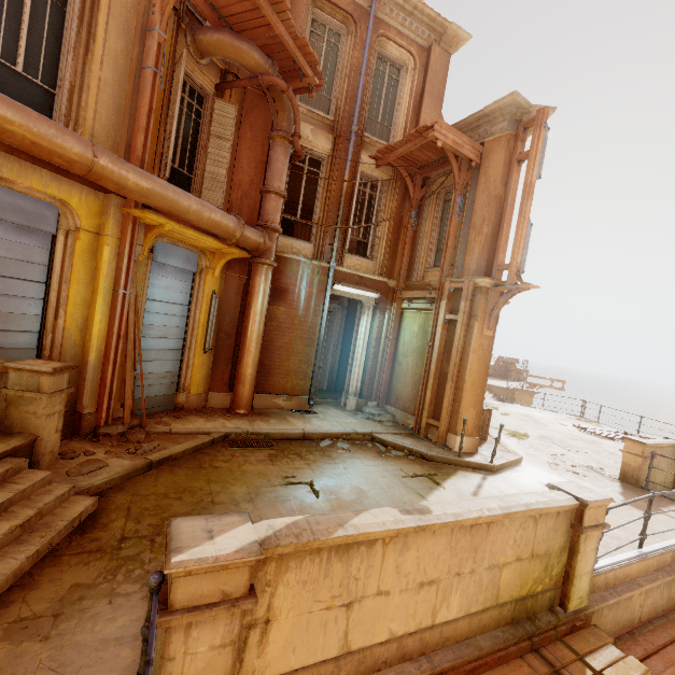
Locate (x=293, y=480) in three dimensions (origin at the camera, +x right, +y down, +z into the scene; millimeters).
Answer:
(-792, 2588, 6200)

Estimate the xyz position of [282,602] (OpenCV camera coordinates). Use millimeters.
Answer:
(-433, 2101, 2716)

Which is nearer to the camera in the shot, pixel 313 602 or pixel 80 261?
pixel 313 602

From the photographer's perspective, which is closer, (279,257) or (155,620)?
(155,620)

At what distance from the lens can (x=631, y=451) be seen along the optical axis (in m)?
9.03

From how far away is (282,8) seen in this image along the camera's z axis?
22.7ft

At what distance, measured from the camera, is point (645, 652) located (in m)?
4.82

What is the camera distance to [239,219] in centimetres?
779

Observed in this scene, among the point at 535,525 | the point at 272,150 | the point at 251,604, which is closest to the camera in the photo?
the point at 251,604

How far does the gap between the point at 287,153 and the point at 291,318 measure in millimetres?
4365

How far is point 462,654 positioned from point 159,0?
34.8ft

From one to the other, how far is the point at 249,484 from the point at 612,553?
5.93 meters

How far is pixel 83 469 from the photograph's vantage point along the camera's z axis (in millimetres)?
5093

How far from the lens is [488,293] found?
8923 mm

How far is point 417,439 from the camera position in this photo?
9.45m

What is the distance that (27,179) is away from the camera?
5220mm

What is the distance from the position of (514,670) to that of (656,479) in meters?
9.06

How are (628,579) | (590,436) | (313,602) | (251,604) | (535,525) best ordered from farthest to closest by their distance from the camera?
1. (590,436)
2. (628,579)
3. (535,525)
4. (313,602)
5. (251,604)

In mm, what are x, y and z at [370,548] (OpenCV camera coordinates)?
(299, 1878, 3044)

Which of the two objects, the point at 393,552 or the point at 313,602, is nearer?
the point at 313,602

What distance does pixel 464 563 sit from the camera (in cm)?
360

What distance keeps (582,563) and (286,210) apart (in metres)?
17.4

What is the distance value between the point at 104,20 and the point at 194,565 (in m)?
8.27
